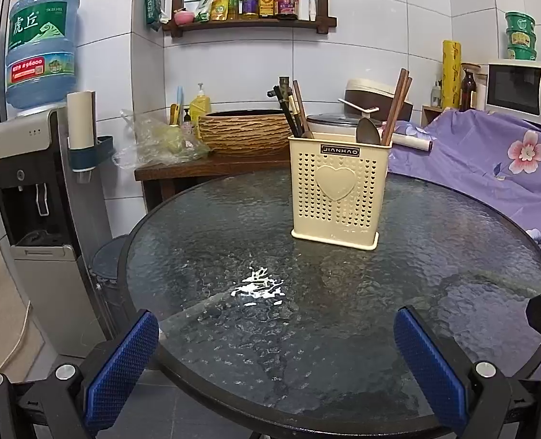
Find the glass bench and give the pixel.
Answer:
(494, 286)

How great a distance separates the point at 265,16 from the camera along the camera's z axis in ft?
3.426

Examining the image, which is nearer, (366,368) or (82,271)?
(366,368)

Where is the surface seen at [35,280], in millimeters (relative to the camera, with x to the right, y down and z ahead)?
(-838, 210, 785)

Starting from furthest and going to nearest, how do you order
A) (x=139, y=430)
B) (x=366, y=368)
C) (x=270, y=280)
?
(x=139, y=430), (x=270, y=280), (x=366, y=368)

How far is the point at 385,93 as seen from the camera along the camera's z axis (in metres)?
1.071

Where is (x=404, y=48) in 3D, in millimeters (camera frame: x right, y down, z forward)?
(665, -866, 1190)

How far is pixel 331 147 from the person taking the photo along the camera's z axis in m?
0.376

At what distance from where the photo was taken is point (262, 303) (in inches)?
12.72

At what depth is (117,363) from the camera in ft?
0.234

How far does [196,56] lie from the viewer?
1.167 metres

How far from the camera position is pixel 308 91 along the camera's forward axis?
4.172 feet

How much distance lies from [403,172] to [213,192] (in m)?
0.637

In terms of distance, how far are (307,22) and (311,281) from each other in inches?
46.19

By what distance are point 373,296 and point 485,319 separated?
146mm

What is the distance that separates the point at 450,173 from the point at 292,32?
0.915m

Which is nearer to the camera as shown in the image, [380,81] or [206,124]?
[206,124]

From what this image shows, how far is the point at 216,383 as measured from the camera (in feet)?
0.726
